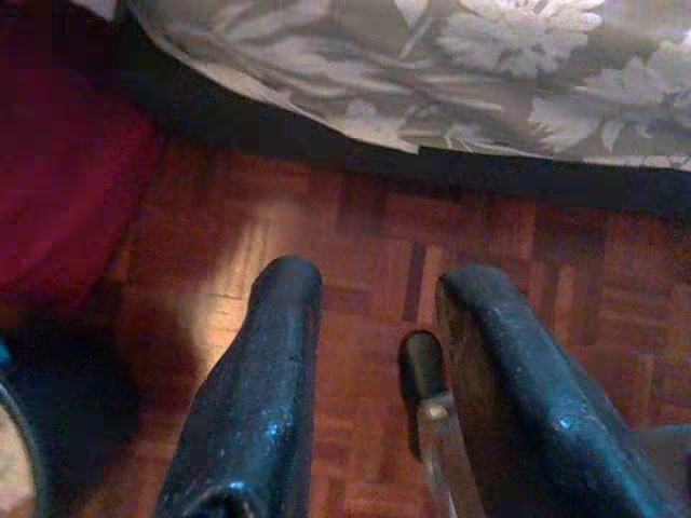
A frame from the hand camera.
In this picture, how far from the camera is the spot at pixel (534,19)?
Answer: 0.326 m
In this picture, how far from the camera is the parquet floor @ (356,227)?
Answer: 0.700 m
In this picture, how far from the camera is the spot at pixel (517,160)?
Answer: 0.555 m
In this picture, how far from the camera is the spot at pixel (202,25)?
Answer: 0.380 m
